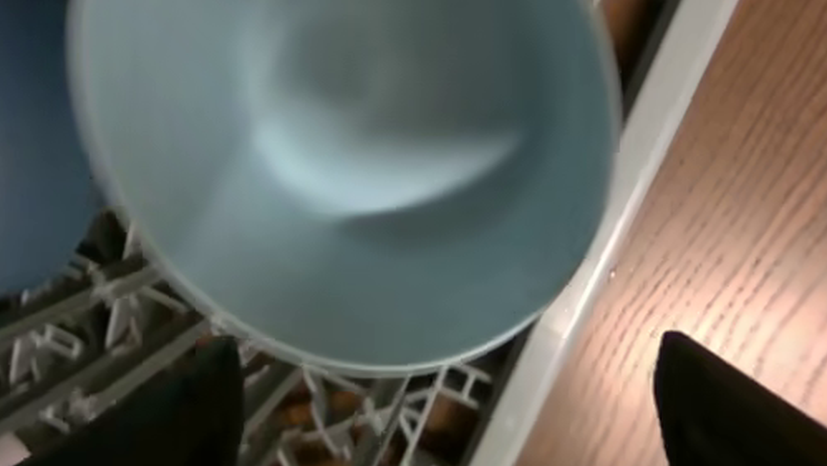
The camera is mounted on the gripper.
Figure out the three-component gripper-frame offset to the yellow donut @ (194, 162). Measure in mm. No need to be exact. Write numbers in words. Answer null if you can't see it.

null

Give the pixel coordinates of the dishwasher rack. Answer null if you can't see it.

(662, 115)

